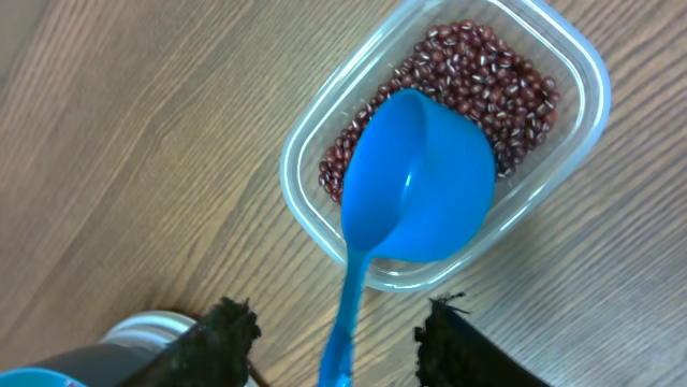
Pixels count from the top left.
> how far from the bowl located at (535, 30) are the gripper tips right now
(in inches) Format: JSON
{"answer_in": 6.3}
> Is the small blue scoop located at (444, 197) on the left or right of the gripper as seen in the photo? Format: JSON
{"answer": "right"}
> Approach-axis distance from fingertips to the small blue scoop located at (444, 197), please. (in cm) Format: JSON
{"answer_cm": 6.8}
